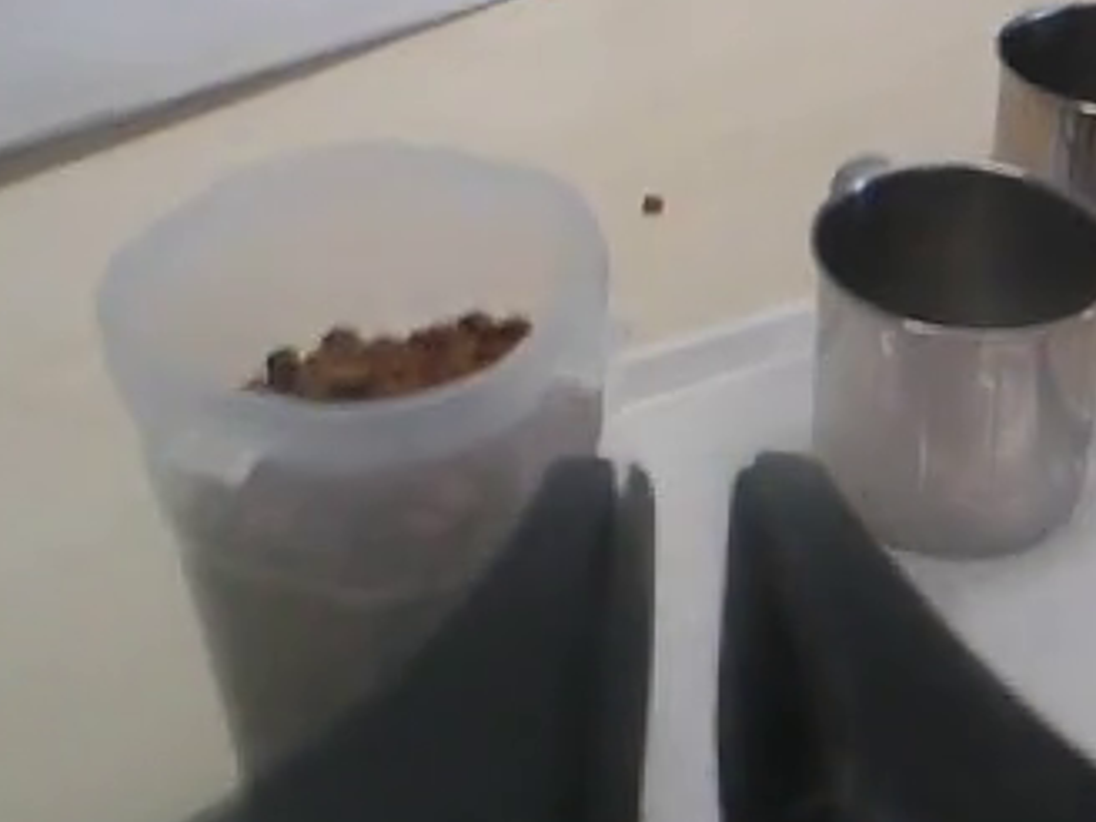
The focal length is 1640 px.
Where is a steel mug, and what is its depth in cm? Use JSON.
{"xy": [964, 268], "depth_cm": 48.0}
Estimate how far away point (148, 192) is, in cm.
61.6
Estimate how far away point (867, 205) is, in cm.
46.4
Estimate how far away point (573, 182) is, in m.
0.619
